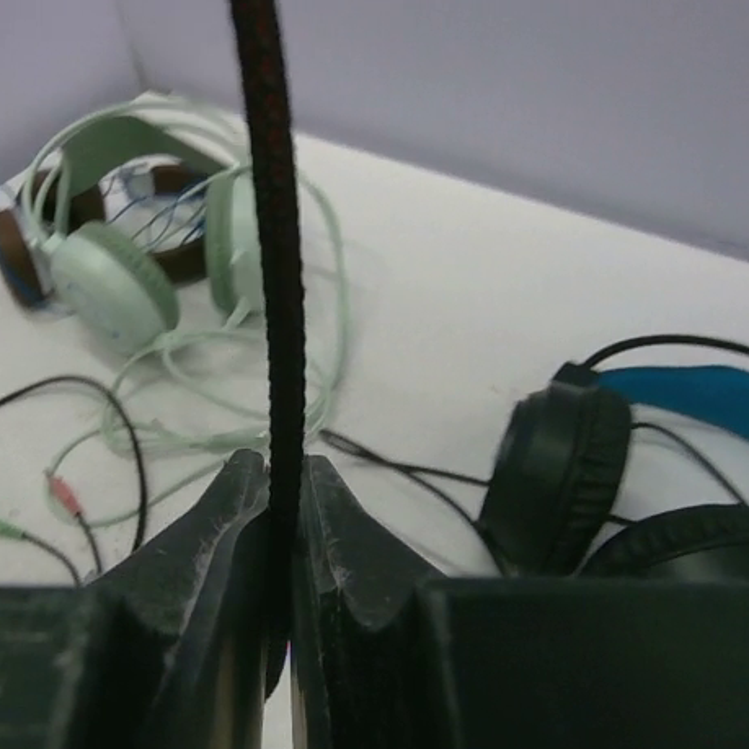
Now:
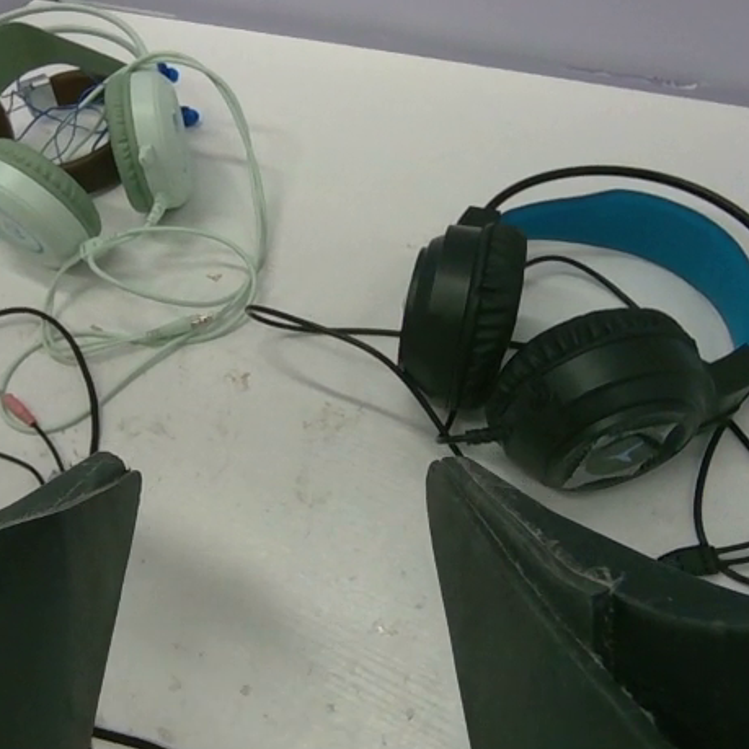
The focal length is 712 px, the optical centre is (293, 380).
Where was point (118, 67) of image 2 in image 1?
[221, 168]
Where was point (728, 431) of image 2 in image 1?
out of view
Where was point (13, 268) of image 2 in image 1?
[85, 347]
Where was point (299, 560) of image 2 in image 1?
hidden
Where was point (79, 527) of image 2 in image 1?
on the gripper
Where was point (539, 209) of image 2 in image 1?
[640, 374]
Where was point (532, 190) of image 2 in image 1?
[634, 352]
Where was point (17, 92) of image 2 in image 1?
[118, 176]
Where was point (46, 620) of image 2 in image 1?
on the gripper
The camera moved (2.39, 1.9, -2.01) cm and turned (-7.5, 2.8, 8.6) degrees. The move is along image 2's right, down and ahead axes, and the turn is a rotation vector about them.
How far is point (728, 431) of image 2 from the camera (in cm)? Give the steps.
Match in image 1: out of view, so can't triangulate
Depth by eye ≈ 37.7 cm
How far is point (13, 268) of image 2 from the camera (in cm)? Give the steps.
Match in image 1: (85, 347)
Lens distortion: small
With the camera's turn undone = (85, 347) rotated by (7.5, -2.8, -8.6) degrees = (34, 287)
Shift in x = 34 - 13 = 21 px
Pixels from centre = 34 - 293 = -259 px
Depth = (focal length × move right - pixels from centre × move ahead) / shift = (712 × 2.39 - (-259) × (-2.01)) / 21 = (1701.68 - 520.59) / 21 = 1181.09 / 21 = 56.2 cm
